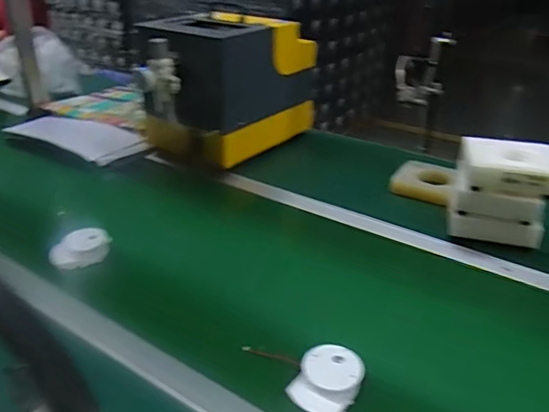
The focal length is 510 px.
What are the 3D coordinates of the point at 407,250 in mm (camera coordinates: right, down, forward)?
(258, 87, 987)

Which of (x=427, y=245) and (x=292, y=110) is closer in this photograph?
(x=427, y=245)

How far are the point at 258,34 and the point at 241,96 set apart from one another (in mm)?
125

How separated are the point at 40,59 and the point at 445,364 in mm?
1197

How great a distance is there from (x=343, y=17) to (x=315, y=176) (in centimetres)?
174.3

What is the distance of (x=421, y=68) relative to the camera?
965 mm

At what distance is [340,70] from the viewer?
2.724 m

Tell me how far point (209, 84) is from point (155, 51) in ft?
0.417

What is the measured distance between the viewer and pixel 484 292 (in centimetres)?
91.5

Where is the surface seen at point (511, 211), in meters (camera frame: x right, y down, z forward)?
(0.372, 0.009, 0.799)

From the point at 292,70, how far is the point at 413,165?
34.0 cm

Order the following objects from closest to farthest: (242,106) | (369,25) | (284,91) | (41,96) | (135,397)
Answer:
1. (135,397)
2. (242,106)
3. (284,91)
4. (41,96)
5. (369,25)

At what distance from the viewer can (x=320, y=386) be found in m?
0.561

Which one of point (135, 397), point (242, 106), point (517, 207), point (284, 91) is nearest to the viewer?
point (135, 397)

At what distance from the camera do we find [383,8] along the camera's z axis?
2.712 meters

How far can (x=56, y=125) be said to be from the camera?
47.68 inches

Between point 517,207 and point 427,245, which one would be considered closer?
point 517,207

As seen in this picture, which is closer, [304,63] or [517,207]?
[517,207]

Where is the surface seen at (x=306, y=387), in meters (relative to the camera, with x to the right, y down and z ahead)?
(0.035, 0.200, 0.561)

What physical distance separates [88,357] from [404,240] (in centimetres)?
59.3

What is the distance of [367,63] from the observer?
2.820 metres

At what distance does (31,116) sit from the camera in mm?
1311

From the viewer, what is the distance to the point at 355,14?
262.4 cm
